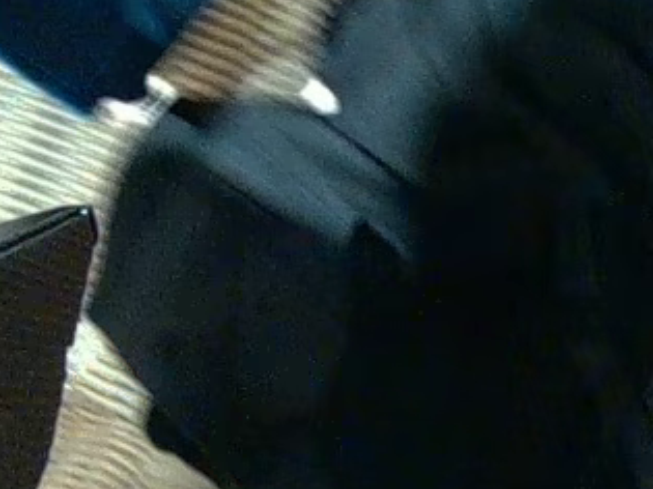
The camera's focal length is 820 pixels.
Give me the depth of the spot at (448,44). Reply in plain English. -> The spot at (448,44) sits 25.3 cm from the camera.
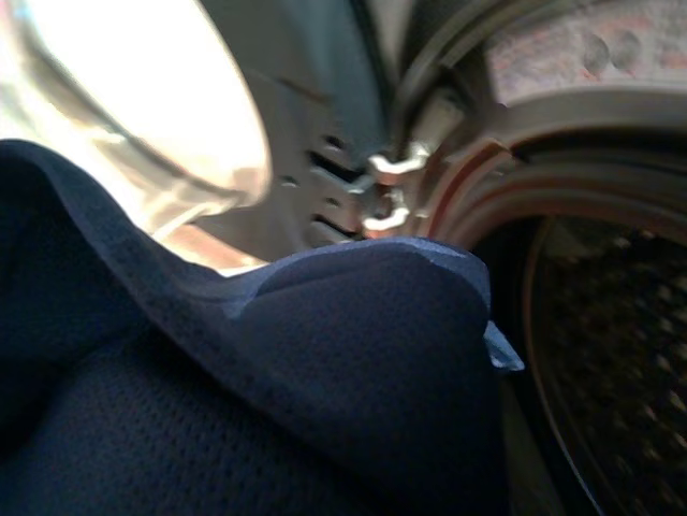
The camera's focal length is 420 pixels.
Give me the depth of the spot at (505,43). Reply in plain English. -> The spot at (505,43) sits 13.4 cm from the camera.
